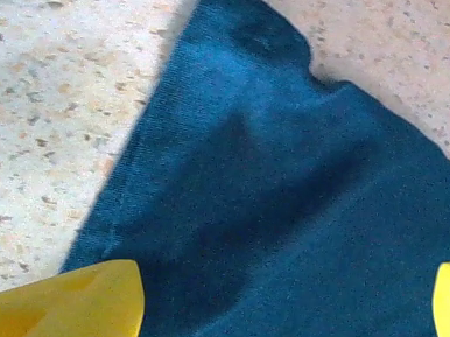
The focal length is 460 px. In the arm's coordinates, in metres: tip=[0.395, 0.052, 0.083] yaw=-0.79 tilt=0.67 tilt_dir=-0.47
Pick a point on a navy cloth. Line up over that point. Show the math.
Navy cloth: pixel (287, 217)
Where the gripper would land: (160, 177)
Offset right in the image ≈ 0.043 m
Offset up in the image ≈ -0.022 m
Image right, in the arm's axes = (cos(yaw), sin(yaw)) = (cos(-0.79), sin(-0.79)) = (0.704, -0.710)
Image up, in the arm's axes = (-sin(yaw), cos(yaw)) = (0.710, 0.704)
Move = offset right × image right + offset up × image up = 0.043 × (0.704, -0.710) + (-0.022) × (0.710, 0.704) = (0.015, -0.046) m
Target = tip + move = (0.395, 0.052) + (0.015, -0.046) = (0.410, 0.006) m
Distance to move = √(0.015² + (-0.046)²) = 0.048 m
Lined up before moving (within 0.02 m)? 0.048 ≥ 0.02, so no
